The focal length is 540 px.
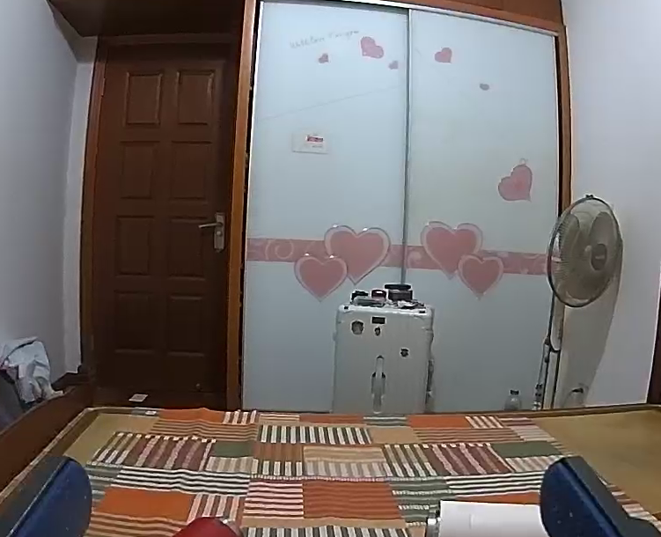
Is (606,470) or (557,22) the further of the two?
(557,22)

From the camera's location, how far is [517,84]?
2.392m

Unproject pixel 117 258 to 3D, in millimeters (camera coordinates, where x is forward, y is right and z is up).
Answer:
(2841, -1177, 68)

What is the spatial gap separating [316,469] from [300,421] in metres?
0.345

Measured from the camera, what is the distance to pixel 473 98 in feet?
7.793

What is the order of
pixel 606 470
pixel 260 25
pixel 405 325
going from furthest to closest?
1. pixel 260 25
2. pixel 405 325
3. pixel 606 470

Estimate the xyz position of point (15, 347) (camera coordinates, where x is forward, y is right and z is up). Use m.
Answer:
(1.827, -1.219, -0.288)

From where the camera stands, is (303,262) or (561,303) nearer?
(561,303)

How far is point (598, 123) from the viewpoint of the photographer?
216.2 cm

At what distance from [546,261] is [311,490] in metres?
1.830

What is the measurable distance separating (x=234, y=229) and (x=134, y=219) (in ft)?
2.884

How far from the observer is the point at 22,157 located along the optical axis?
2159 millimetres

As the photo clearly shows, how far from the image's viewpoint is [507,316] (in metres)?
2.417

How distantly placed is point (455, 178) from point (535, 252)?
20.40 inches

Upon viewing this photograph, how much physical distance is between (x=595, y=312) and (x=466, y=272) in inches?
24.23

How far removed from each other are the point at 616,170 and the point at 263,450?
5.927ft

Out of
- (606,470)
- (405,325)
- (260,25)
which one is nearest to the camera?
(606,470)

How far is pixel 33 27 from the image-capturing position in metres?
2.090

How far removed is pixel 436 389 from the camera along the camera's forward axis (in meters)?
2.390

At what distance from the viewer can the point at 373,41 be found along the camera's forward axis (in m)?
2.333

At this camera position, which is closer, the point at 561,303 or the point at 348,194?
the point at 561,303

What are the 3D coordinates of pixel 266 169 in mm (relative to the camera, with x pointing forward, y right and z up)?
(2320, -277, 432)

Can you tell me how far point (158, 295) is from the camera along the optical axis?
9.410 feet
